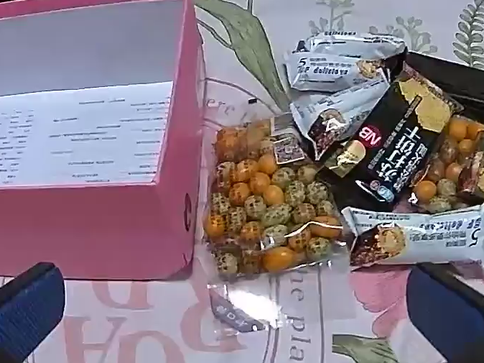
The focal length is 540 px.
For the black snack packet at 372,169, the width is 2.1 inches.
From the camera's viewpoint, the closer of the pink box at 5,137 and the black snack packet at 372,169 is the black snack packet.
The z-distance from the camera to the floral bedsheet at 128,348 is 12.6 inches.
